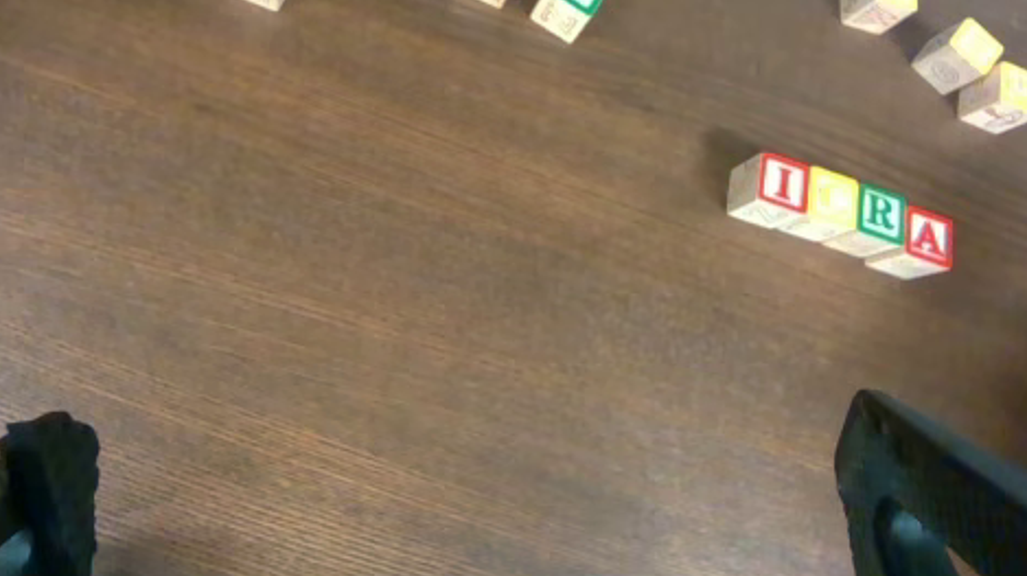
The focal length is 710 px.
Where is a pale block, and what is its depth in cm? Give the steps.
Location: (958, 55)
Endpoints: (936, 35), (978, 77)
Apparent span = √((978 − 936)² + (77 − 35)²) = 59 px
Physical span ≈ 3.6 cm
Distance = focal length × physical span / apparent span = 710 × 3.6 / 59 = 43.3 cm
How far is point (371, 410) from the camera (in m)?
0.333
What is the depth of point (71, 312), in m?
0.319
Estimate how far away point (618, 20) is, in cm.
42.8
